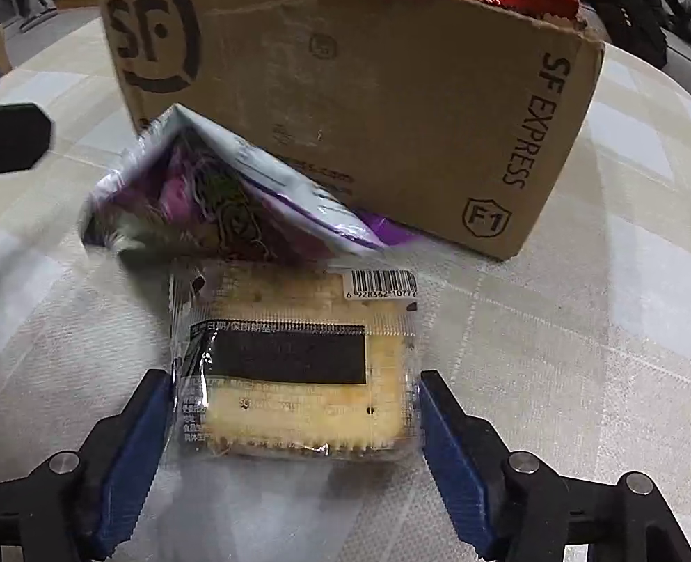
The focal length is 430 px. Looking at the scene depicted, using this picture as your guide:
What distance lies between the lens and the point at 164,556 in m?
0.108

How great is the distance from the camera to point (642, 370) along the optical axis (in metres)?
0.160

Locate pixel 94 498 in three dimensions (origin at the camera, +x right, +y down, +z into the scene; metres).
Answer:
(-0.045, 0.041, 0.062)

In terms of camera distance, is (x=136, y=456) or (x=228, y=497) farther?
(x=228, y=497)

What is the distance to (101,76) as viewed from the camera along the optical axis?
276mm

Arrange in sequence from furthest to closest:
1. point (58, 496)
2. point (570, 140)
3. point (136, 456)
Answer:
point (570, 140) → point (136, 456) → point (58, 496)

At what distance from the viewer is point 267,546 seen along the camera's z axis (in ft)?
0.377

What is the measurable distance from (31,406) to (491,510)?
165mm

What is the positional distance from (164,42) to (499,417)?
8.07 inches

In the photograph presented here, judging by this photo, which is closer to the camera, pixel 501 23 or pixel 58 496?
pixel 58 496

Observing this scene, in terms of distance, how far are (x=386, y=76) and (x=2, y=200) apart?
0.233 meters

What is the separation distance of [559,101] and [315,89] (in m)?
0.088

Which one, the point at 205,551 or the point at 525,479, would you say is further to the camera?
the point at 205,551

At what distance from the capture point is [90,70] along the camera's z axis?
0.285 m

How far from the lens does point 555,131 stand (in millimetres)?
127

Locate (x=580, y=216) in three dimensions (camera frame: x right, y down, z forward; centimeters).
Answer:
(13.5, -3.5, 21.4)

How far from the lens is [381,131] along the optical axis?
15.4 cm

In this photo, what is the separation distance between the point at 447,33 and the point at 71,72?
13.37 inches

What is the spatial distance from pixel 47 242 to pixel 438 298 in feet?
0.632

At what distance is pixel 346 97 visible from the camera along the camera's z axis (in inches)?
5.80

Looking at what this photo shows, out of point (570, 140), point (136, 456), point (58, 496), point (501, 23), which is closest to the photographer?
point (58, 496)

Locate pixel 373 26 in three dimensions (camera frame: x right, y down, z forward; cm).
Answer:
(1.1, -8.2, 12.1)

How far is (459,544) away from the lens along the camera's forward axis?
0.118m
